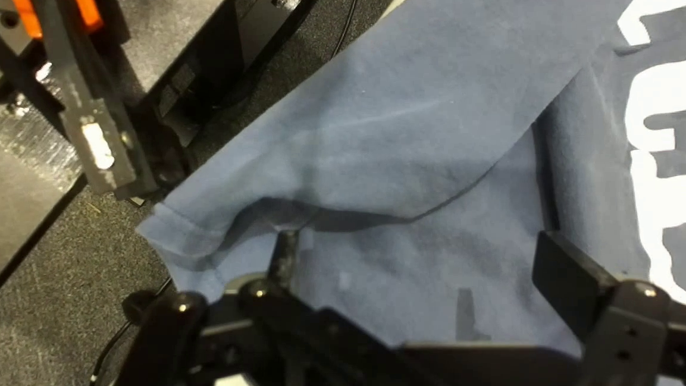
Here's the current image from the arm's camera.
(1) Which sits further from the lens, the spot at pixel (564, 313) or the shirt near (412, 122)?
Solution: shirt near (412, 122)
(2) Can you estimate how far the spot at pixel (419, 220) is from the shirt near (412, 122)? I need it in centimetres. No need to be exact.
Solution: 5
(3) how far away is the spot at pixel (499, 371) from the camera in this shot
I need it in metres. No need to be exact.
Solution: 0.09
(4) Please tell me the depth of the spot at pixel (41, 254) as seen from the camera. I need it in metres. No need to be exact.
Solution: 0.90
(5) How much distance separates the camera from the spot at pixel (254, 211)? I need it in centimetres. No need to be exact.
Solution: 21
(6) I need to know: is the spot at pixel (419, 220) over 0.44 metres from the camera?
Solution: No
